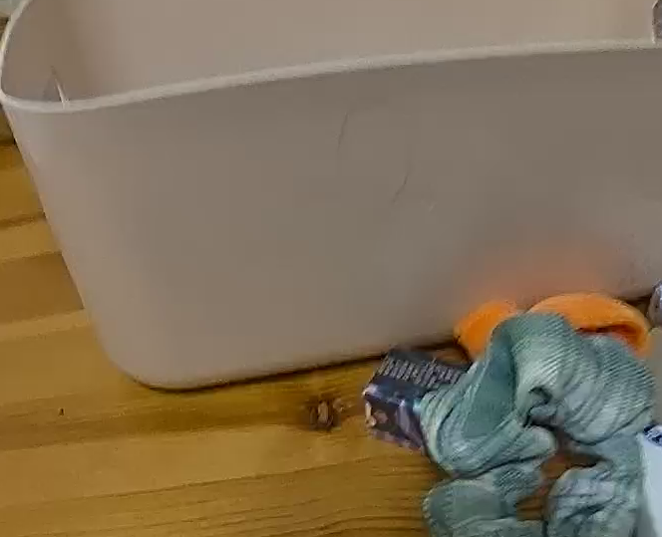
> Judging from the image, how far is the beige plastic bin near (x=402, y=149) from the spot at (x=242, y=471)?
about 11.6 cm
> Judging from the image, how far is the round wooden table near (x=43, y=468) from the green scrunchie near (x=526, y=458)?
about 16.4 cm
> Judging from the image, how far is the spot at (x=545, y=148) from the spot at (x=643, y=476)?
about 10.2 cm
